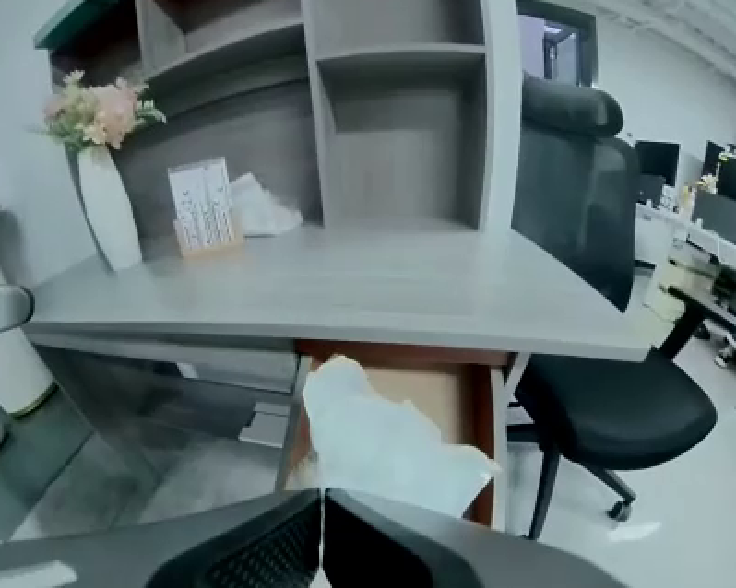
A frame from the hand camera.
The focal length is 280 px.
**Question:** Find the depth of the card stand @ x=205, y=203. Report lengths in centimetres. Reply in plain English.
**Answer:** The range from the camera to the card stand @ x=205, y=203 is 39.5 centimeters.

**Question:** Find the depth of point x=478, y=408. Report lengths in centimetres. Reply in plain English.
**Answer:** The range from the camera to point x=478, y=408 is 26.6 centimeters.

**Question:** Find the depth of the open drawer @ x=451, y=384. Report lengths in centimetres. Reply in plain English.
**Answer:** The range from the camera to the open drawer @ x=451, y=384 is 29.7 centimeters.

